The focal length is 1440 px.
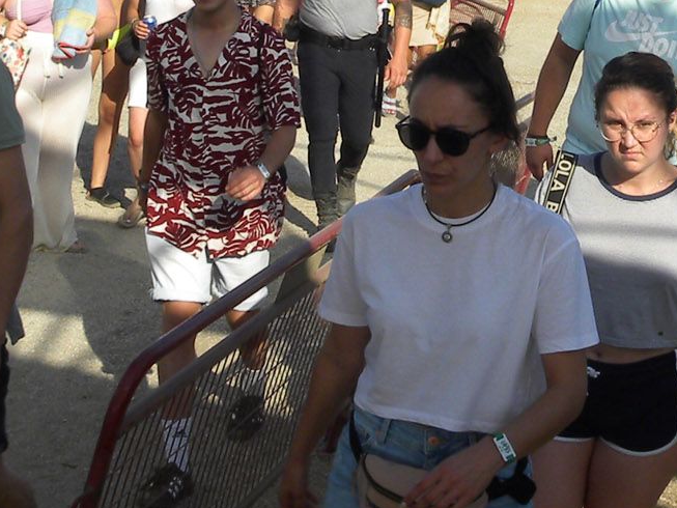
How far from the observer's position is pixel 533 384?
116 inches

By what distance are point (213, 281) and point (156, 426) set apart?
5.40ft

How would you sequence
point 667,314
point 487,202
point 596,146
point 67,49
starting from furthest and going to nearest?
1. point 67,49
2. point 596,146
3. point 667,314
4. point 487,202

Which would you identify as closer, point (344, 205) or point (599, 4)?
point (599, 4)

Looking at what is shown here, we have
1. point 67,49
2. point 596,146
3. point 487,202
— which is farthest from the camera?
point 67,49

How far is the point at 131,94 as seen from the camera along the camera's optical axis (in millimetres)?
9120

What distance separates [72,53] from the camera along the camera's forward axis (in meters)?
7.31

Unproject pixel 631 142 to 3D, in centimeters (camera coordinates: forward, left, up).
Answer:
(348, -72, 27)

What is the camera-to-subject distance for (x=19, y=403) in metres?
5.87

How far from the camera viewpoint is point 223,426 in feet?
13.0

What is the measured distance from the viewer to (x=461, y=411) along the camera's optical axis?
2894 millimetres

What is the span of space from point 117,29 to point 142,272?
1.34 metres

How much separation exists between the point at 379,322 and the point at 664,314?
955 mm

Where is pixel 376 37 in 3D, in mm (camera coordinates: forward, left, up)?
(7427, -196, 1118)

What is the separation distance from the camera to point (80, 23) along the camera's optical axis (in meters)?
7.28

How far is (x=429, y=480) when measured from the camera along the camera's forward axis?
9.01ft

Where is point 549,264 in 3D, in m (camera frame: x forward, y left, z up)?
(2.86, -0.42, -0.02)

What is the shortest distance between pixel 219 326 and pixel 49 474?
135cm

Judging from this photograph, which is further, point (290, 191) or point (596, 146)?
point (290, 191)

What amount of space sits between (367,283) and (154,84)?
2293mm

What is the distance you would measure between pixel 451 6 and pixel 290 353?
7588mm

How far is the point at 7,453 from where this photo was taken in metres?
5.40

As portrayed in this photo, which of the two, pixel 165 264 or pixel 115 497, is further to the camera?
pixel 165 264
